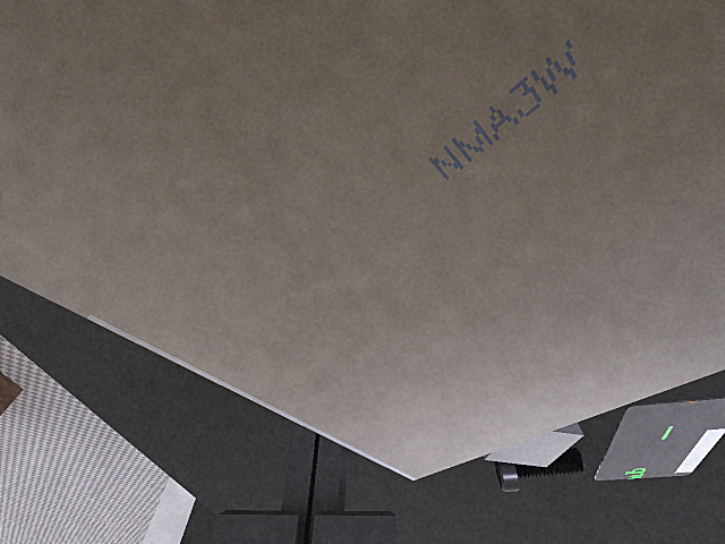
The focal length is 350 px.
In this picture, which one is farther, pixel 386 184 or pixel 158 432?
pixel 158 432

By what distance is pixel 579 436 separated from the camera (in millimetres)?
136

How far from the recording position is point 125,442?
78.24 inches

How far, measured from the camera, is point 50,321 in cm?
14.3

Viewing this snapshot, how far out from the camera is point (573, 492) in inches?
9.30

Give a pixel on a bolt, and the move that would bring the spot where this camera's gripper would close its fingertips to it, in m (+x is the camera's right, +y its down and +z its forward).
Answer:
[560,465], offset (0.111, 0.084, 0.061)

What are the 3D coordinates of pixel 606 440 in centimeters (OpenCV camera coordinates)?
(13.3, 9.2, 19.3)

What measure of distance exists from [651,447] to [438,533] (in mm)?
182

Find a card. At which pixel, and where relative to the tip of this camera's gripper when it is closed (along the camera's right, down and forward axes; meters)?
(663, 439), offset (0.170, 0.074, 0.069)

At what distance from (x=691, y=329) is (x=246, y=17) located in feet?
0.069

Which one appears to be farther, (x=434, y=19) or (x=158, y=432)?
(x=158, y=432)

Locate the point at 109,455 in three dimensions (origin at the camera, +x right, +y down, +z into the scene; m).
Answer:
(-1.495, 1.080, 2.088)

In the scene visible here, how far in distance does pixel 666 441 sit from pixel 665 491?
0.076 m

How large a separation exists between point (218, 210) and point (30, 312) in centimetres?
18.1

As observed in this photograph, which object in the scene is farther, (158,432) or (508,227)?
(158,432)

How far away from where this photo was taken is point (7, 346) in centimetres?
148.2

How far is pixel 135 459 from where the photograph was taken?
2.118 m

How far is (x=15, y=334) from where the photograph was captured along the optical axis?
14.9cm

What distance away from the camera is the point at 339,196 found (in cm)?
1.2
